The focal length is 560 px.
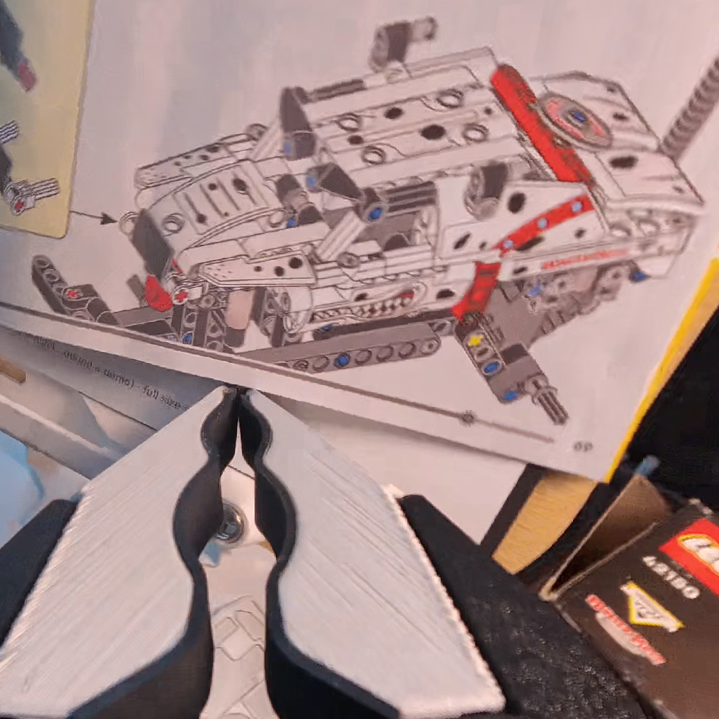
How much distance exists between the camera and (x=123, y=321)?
0.130m

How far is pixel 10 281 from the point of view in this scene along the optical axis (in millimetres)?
132

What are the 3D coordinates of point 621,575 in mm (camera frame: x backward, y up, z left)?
(-196, -73, -83)

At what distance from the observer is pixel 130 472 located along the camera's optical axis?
0.093 meters

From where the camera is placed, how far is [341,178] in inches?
4.88

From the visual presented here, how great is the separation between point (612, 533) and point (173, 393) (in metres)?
0.179

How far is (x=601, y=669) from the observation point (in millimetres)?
71

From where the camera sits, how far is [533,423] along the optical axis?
0.130 meters

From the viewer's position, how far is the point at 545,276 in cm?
12.6

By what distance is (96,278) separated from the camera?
0.130m

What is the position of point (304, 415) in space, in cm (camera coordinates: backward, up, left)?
(-13.2, -1.4, 1.4)

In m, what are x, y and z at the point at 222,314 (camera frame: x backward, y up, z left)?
(-0.128, 0.010, 0.033)

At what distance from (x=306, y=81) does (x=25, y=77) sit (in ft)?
0.217

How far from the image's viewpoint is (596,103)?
0.123 meters
